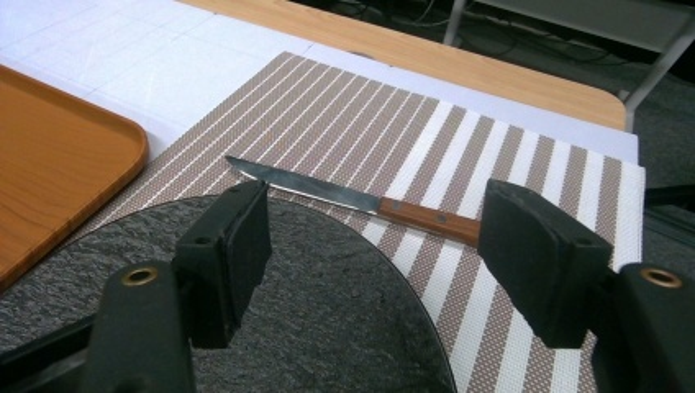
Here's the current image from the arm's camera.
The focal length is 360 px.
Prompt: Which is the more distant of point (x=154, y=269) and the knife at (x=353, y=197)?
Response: The knife at (x=353, y=197)

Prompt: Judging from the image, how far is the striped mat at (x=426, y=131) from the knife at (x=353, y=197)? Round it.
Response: 8 cm

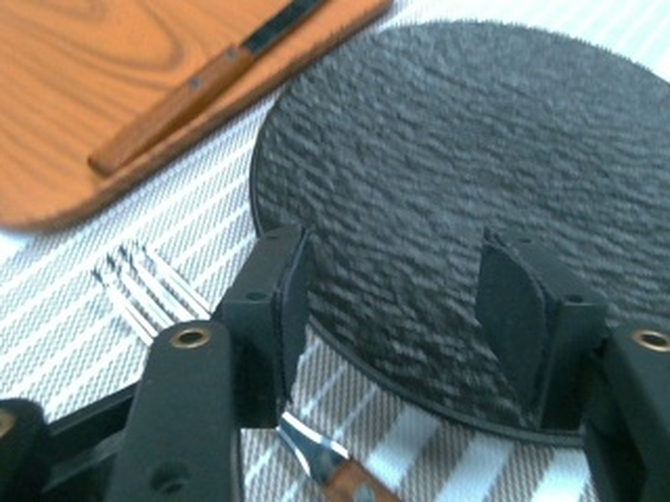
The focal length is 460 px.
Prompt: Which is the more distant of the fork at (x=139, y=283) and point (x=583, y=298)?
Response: The fork at (x=139, y=283)

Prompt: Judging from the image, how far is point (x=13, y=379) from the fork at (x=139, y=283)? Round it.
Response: 5 cm

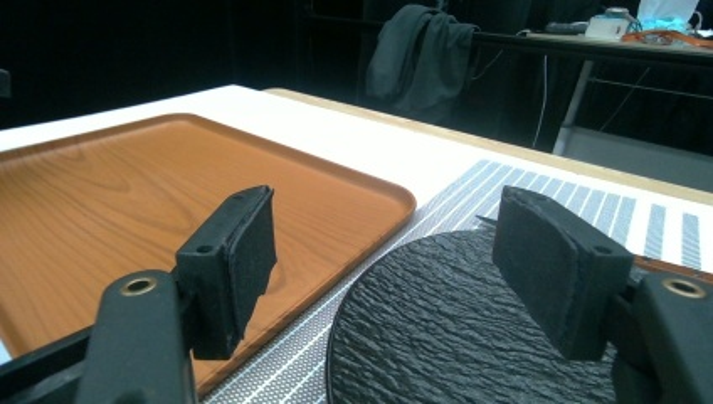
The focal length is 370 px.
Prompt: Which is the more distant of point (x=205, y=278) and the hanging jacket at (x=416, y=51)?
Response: The hanging jacket at (x=416, y=51)

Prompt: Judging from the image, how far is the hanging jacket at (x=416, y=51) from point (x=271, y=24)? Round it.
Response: 67 cm

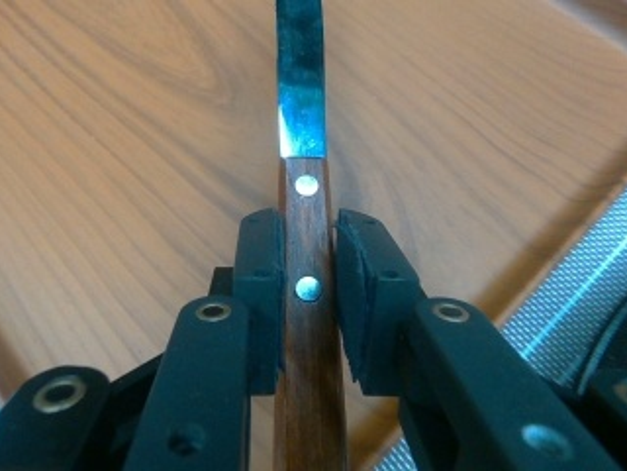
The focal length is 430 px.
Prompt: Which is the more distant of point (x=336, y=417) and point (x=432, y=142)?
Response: Point (x=432, y=142)

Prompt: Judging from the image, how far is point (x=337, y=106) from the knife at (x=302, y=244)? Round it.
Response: 8 cm

